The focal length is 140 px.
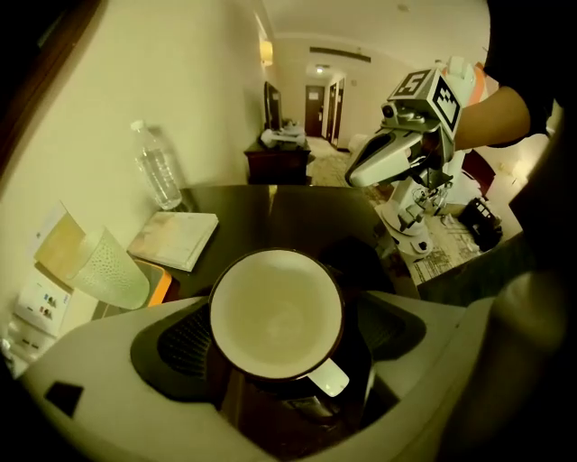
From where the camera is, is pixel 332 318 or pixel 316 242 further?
pixel 316 242

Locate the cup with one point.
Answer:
[276,310]

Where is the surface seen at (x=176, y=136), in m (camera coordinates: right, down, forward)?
(-0.349, -0.297, 0.320)

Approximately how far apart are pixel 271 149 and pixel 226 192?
0.801 meters

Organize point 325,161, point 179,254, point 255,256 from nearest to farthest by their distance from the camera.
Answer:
point 255,256 → point 179,254 → point 325,161

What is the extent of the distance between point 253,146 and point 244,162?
0.186 m

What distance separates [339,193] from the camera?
12.48 inches

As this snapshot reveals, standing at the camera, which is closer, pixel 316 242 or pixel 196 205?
pixel 316 242

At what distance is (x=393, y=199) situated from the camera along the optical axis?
0.834m

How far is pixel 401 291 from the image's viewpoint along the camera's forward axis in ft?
0.480

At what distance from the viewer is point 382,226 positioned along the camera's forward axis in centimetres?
23.4

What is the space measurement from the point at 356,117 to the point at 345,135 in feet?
1.788

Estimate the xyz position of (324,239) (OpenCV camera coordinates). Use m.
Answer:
(0.064, 0.018, 0.218)

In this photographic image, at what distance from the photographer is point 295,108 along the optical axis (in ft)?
9.604

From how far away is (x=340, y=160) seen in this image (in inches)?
105.99

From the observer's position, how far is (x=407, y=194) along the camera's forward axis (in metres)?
0.703

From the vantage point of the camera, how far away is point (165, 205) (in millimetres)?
279

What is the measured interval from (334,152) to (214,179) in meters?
3.433
